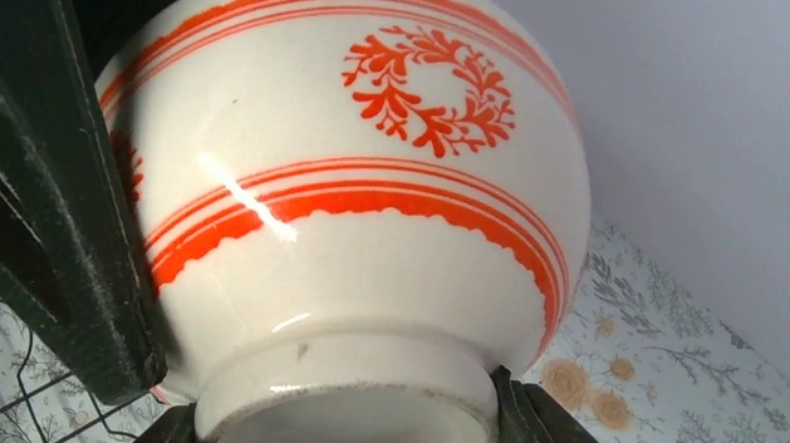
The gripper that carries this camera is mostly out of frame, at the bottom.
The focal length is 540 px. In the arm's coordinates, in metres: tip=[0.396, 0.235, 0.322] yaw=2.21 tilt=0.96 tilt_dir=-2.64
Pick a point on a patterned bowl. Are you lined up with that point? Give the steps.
Patterned bowl: pixel (334, 101)
Where the gripper would land, going straight down: (334, 434)
Gap right in the image ≈ -0.007 m
Gap up in the image ≈ 0.039 m
Image right, in the arm's axes = (cos(yaw), sin(yaw)) = (cos(2.21), sin(2.21)) = (-0.597, 0.803)
Image up, in the arm's axes = (-sin(yaw), cos(yaw)) = (-0.803, -0.597)
Move = gap right × image right + gap up × image up = -0.007 × (-0.597, 0.803) + 0.039 × (-0.803, -0.597) = (-0.027, -0.029) m
New position = tip + move = (0.396, 0.235) + (-0.027, -0.029) = (0.369, 0.206) m
Length of the move = √((-0.027)² + (-0.029)²) = 0.040 m
Lined up (within 0.02 m)? 0.040 ≥ 0.02, so no
